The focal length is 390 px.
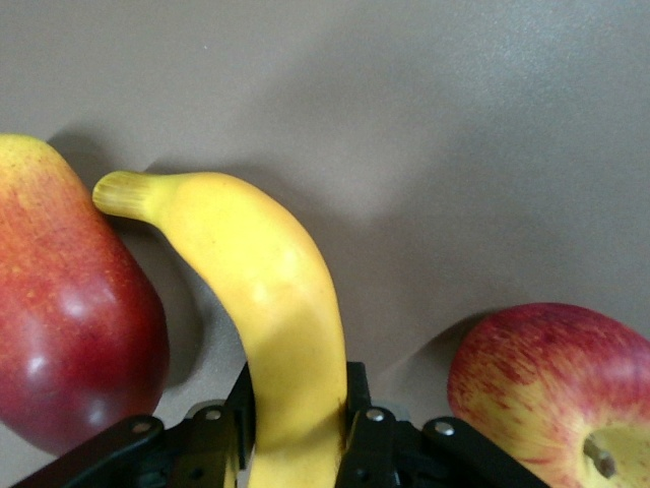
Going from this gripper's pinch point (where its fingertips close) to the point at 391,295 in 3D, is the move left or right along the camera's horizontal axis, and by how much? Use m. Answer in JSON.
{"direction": "right", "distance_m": 0.037}

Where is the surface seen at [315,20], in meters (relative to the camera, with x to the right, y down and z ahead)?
(-0.005, -0.090, 0.155)

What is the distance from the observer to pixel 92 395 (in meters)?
0.130

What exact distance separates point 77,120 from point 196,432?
13.8 cm

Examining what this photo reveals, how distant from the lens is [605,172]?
0.157m

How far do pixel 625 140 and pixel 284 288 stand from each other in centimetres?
14.7

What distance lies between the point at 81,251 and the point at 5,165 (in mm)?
37

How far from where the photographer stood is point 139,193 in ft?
0.447

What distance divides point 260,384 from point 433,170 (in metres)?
0.105

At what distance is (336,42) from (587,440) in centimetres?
16.0

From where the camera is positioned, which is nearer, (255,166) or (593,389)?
(593,389)

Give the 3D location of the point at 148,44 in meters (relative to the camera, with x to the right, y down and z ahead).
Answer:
(-0.073, -0.083, 0.159)

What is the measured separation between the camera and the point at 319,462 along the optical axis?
0.418ft

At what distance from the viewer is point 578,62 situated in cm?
15.2

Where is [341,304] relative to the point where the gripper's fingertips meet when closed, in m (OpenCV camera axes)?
(0.016, -0.038, 0.006)

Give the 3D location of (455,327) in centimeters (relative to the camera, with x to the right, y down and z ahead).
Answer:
(5.5, 3.4, 17.0)

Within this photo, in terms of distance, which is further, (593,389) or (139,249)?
(139,249)

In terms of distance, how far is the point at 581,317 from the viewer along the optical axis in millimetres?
127

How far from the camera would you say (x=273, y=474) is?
0.423 feet

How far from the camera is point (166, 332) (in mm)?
157

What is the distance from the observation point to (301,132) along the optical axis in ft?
0.529

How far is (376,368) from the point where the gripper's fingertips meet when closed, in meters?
0.034

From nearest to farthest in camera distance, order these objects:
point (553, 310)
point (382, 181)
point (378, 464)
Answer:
point (378, 464) < point (553, 310) < point (382, 181)

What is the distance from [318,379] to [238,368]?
0.208 ft

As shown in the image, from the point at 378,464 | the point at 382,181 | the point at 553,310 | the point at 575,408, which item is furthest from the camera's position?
the point at 382,181
